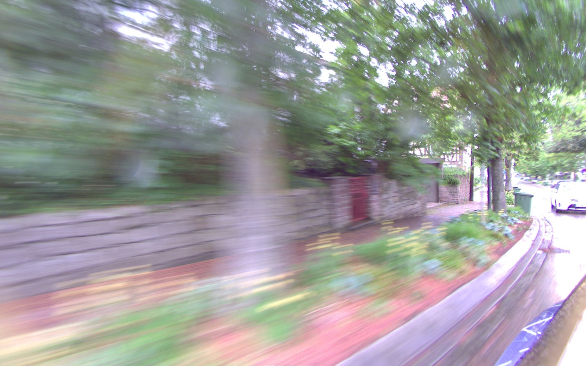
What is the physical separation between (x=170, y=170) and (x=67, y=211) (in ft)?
4.94

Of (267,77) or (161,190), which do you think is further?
(161,190)

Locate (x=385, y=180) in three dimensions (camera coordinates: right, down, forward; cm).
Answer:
(339, 2, 1065)

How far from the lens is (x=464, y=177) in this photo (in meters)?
20.4

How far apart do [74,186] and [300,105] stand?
3633mm

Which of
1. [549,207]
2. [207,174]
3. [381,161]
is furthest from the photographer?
[549,207]

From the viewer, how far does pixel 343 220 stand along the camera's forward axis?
339 inches

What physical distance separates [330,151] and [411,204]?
4081 millimetres

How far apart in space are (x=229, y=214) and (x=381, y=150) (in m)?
6.17

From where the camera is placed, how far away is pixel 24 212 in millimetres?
3845

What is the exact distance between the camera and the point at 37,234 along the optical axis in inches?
150

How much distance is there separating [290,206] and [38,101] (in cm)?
580

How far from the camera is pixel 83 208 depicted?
4.22 meters

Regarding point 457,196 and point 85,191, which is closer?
point 85,191

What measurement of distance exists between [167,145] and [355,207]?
20.2 feet

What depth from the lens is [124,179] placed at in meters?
5.28

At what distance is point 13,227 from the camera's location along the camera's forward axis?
12.1 feet

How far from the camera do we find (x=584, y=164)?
145ft

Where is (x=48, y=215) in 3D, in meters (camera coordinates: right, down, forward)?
(-3.14, 0.46, 3.96)

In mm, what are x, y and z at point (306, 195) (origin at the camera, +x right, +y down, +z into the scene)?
(457, 395, 7767)

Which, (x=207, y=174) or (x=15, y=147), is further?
(x=207, y=174)

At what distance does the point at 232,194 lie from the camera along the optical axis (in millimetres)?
6067

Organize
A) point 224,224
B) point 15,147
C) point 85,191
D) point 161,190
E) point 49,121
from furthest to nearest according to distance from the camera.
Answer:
point 224,224
point 161,190
point 85,191
point 49,121
point 15,147
